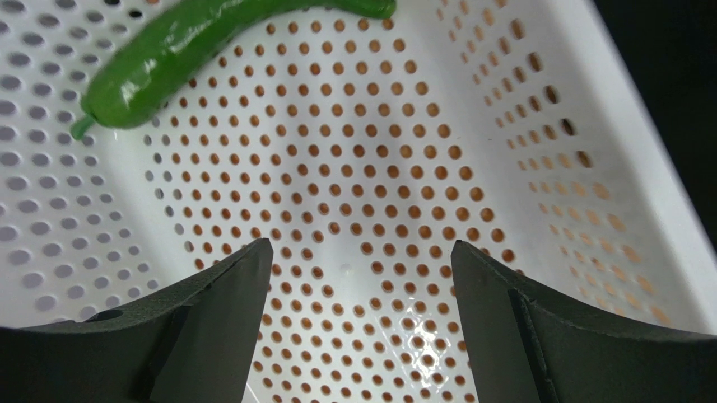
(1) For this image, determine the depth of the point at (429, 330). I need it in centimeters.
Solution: around 19.9 cm
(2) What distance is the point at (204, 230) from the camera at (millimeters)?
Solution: around 206 mm
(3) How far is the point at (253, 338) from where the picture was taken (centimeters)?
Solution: around 12.5 cm
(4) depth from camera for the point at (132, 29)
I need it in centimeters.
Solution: around 17.7 cm
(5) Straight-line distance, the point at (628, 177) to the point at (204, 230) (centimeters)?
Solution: around 19.8 cm
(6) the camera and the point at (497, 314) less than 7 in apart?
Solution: yes
